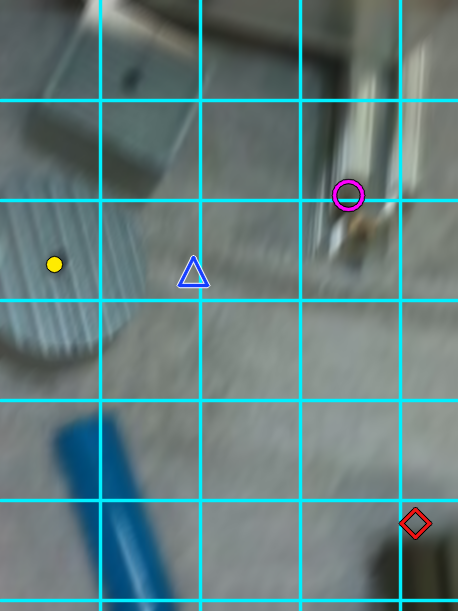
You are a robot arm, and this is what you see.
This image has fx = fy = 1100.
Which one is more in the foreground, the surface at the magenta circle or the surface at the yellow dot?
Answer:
The surface at the yellow dot is nearer.
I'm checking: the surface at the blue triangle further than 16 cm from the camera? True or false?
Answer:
True
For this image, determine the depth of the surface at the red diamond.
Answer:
Somewhere near 31 cm.
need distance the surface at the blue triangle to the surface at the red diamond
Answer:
They're about 10 cm apart.
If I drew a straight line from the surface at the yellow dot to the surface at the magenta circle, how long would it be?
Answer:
approx 9 cm
